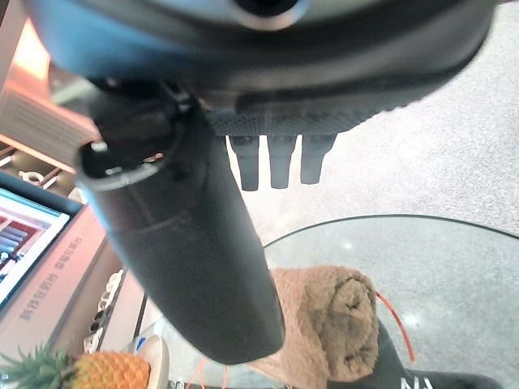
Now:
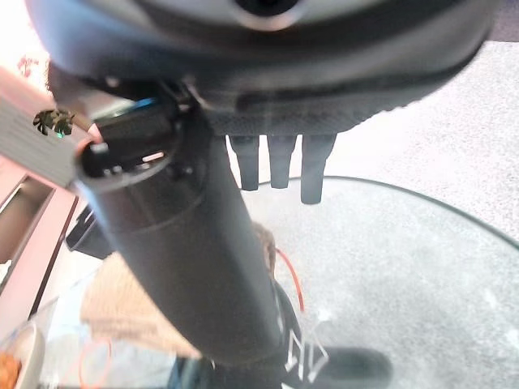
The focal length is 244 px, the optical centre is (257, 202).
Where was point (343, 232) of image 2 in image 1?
[435, 240]
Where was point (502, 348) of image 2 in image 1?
out of view
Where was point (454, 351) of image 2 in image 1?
out of view
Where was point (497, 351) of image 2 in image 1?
out of view
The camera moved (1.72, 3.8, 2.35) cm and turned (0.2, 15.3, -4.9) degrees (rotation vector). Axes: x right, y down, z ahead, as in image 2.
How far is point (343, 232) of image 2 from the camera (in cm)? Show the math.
Same point in image 1: (435, 240)
Lens distortion: small
With the camera's turn undone = (435, 240) rotated by (-0.2, -15.3, 4.9) degrees = (347, 246)
Disparity in y = 246 - 232 = 14 px
Pixels from centre = 246 - 202 = 44 px
Depth = (focal length * move down - pixels from centre * move ahead) / disparity = (244 * 3.8 - 44 * 2.35) / 14 = (927.2 - 103.4) / 14 = 823.8 / 14 = 58.8 cm
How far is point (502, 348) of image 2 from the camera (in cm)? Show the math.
Same point in image 1: out of view, so can't triangulate
Depth by eye ≈ 34.4 cm
